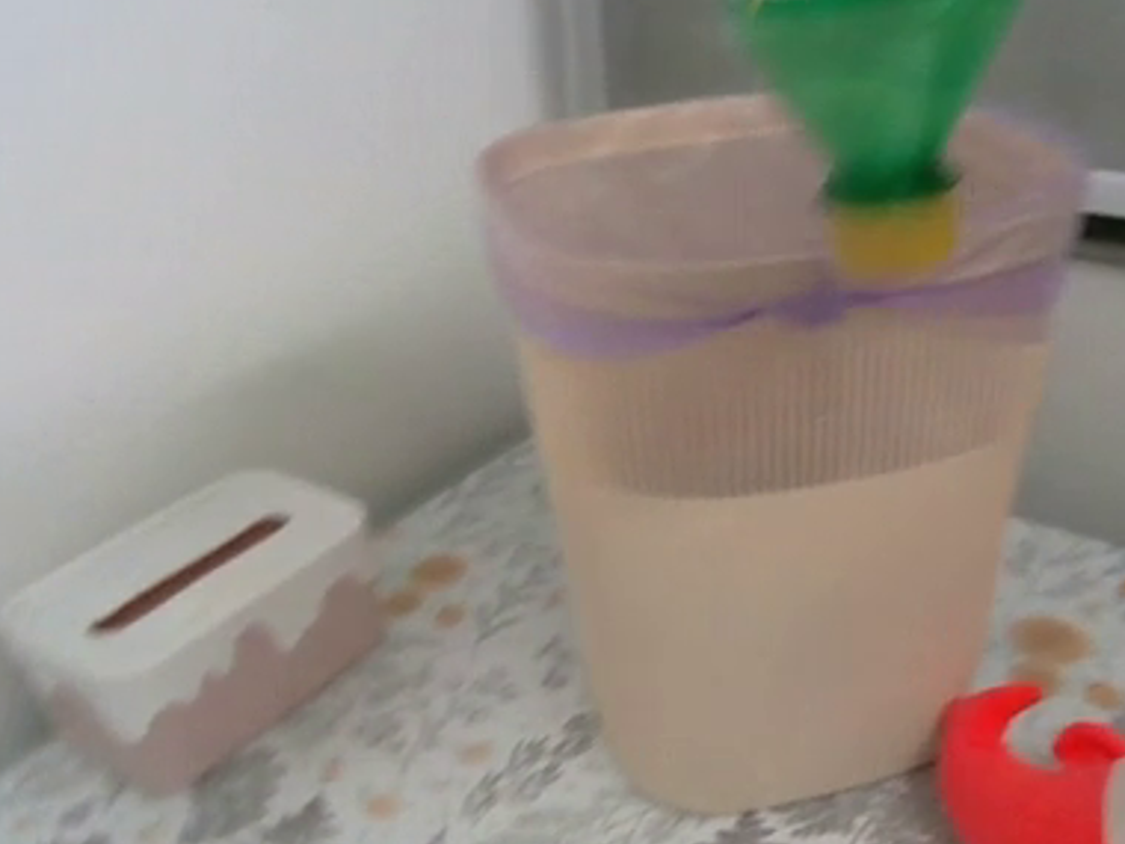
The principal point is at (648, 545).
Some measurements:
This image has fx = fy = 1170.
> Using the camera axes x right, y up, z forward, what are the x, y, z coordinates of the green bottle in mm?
44, 100, 229
